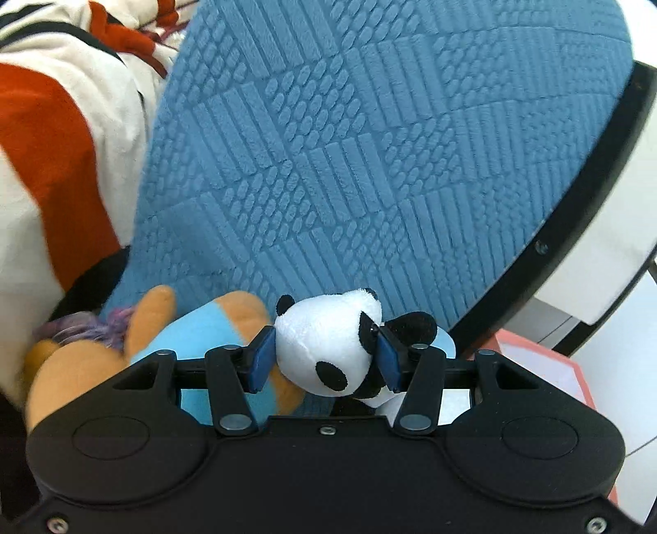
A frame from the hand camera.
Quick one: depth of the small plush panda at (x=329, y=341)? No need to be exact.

5 in

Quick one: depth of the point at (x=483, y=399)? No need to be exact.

3 in

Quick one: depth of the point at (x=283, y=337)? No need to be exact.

5 in

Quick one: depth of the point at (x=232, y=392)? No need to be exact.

3 in

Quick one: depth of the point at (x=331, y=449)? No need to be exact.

2 in

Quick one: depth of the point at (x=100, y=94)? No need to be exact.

6 in

